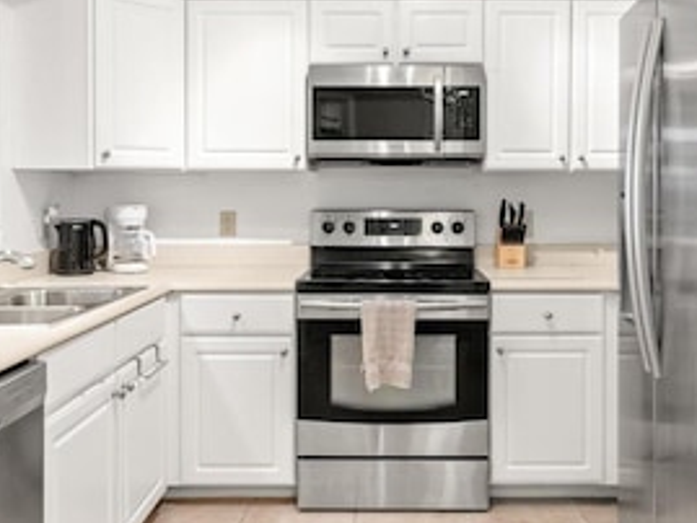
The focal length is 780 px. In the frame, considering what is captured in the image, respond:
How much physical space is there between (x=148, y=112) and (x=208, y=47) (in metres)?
0.38

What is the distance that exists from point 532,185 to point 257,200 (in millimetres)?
1288

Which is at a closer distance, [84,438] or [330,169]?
[84,438]

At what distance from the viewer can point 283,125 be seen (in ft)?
11.0

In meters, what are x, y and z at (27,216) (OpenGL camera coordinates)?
(-1.32, 0.20, -3.32)

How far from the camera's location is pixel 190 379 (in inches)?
125

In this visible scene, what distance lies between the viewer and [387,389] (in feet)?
10.1

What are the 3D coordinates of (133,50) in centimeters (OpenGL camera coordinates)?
(-89, 89, -324)

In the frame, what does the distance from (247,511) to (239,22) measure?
6.62ft

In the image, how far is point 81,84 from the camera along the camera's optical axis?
10.3 feet

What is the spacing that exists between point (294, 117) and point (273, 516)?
161 centimetres

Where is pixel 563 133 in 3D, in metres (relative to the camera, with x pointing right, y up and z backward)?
(0.93, 0.56, -3.28)

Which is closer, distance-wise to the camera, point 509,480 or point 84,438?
point 84,438

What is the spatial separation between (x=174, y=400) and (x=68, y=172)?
46.7 inches

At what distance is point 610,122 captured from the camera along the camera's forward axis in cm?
324

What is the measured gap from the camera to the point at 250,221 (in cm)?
369

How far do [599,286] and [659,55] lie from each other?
4.70ft

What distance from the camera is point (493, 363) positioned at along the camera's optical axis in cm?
310

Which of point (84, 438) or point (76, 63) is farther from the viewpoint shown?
point (76, 63)

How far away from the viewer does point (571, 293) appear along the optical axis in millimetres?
3060

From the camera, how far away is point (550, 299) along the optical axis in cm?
308
